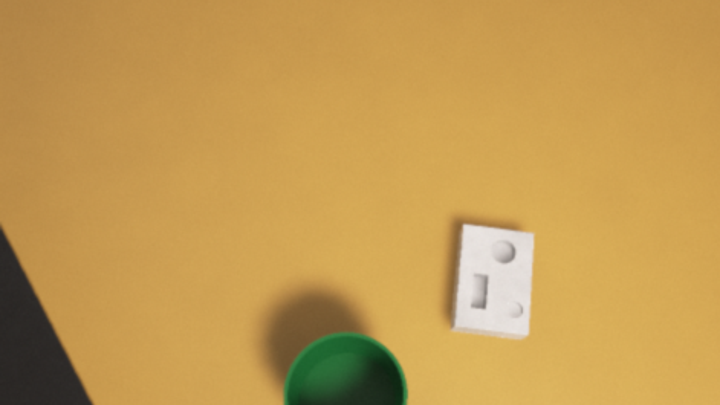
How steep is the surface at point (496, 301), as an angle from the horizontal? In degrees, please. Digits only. 1
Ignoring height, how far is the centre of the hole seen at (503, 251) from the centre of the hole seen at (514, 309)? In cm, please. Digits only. 4
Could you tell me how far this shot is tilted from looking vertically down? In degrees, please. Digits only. 22
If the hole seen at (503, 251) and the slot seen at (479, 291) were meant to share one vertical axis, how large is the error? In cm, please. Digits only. 4
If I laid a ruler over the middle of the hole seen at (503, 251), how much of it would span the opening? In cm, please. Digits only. 2
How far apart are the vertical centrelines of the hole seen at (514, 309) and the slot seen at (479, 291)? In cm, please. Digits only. 3
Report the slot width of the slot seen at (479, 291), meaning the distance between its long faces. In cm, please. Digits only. 1
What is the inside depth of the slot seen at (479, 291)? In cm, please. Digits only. 1
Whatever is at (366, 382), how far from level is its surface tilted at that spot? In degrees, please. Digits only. 0
